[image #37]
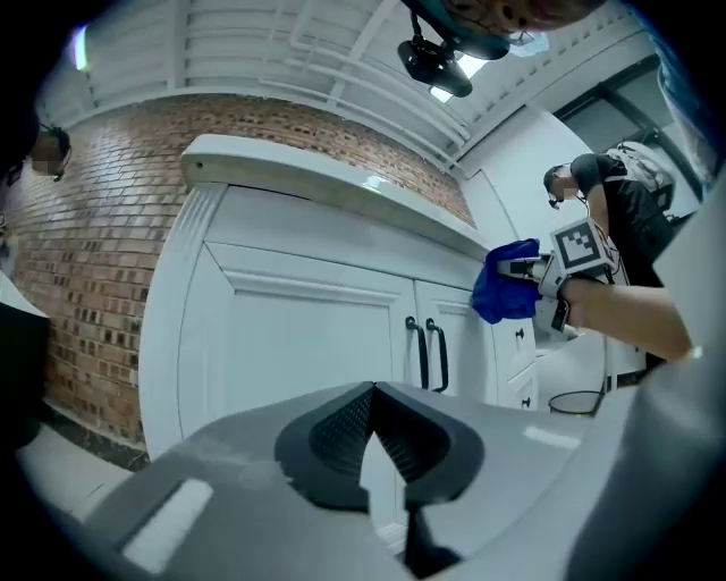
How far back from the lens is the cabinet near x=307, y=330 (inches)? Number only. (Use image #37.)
7.1
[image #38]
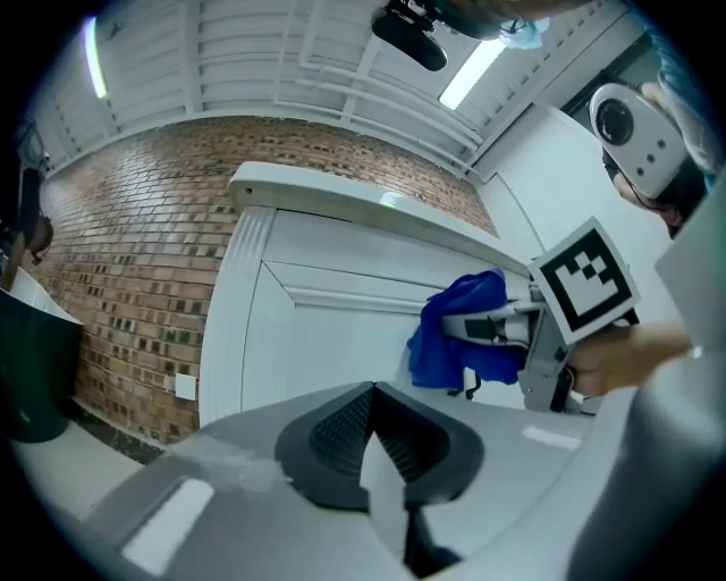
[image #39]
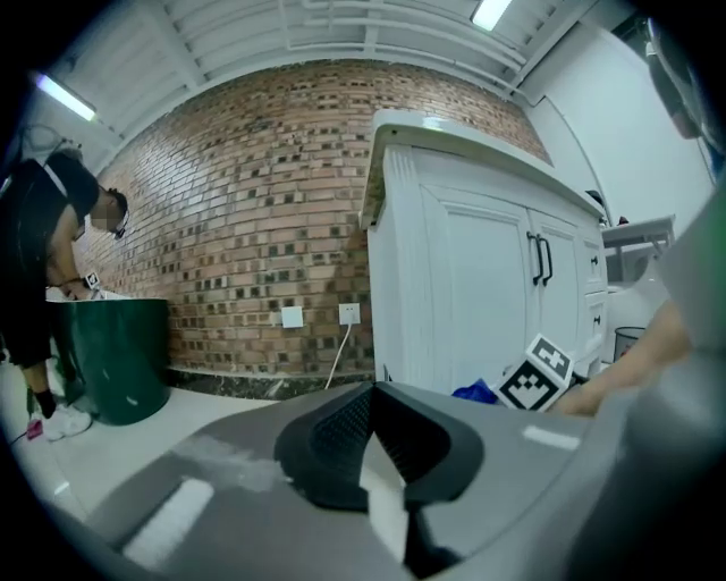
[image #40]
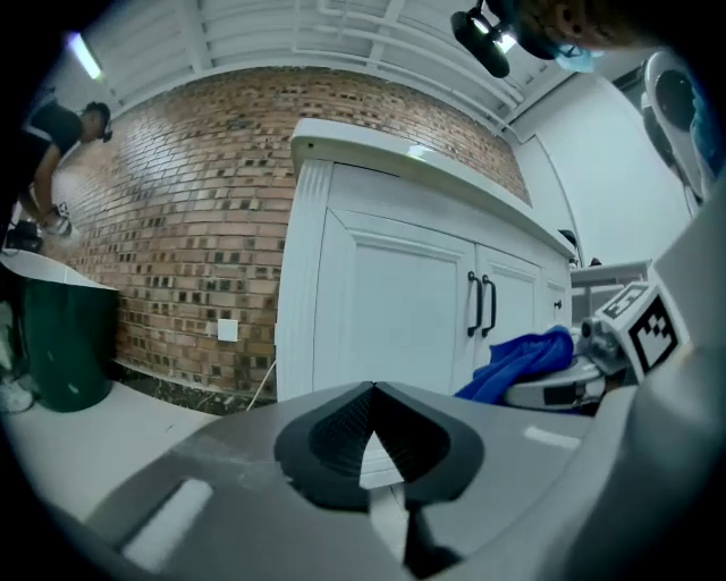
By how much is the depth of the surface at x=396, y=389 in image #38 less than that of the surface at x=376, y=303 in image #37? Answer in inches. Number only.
5.4
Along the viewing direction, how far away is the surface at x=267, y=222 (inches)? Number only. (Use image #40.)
24.8
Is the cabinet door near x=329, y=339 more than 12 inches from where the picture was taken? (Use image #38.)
no
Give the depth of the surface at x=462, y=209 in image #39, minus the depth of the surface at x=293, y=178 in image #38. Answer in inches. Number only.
3.1
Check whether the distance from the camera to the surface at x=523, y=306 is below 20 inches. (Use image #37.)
yes
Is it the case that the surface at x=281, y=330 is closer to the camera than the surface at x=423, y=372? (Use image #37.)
yes
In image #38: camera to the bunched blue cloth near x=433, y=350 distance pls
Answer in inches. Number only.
7.7
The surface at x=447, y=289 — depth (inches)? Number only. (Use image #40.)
11.3
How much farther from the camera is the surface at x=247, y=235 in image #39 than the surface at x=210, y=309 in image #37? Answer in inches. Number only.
20.9
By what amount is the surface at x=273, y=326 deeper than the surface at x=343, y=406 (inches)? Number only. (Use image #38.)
4.0
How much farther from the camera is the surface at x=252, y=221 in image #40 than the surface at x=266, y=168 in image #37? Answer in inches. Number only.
17.8
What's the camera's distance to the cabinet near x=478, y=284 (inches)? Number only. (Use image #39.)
11.0
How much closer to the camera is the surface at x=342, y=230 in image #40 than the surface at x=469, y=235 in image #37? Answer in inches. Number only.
3.3
